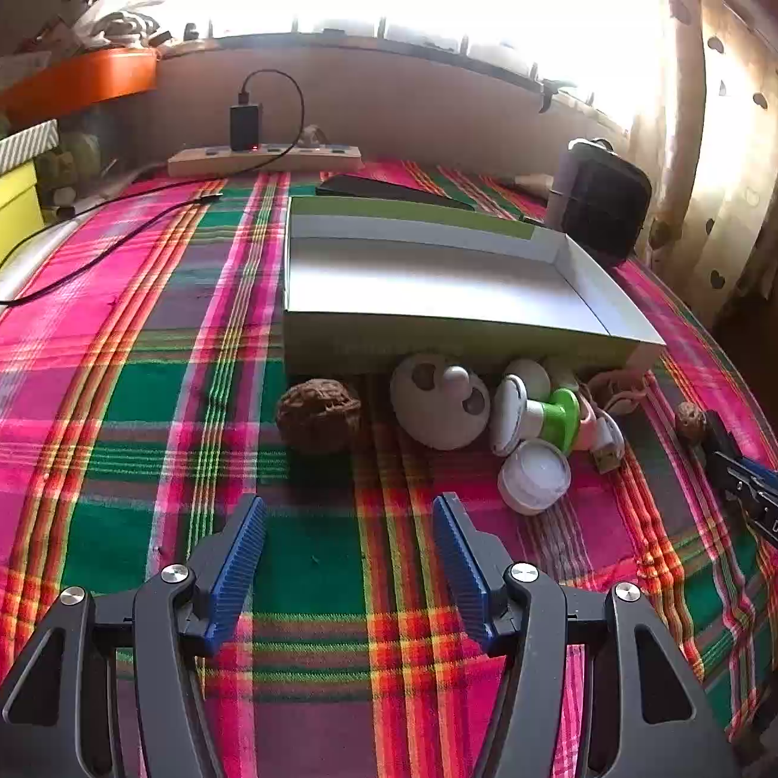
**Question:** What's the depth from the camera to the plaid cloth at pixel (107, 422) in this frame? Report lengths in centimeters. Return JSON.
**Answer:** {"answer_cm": 14.1}

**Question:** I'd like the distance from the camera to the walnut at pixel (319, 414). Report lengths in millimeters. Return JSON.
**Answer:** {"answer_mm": 127}

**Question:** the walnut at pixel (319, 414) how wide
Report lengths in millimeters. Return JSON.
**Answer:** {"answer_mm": 30}

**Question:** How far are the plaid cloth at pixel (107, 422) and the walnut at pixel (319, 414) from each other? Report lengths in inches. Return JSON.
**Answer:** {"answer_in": 3.9}

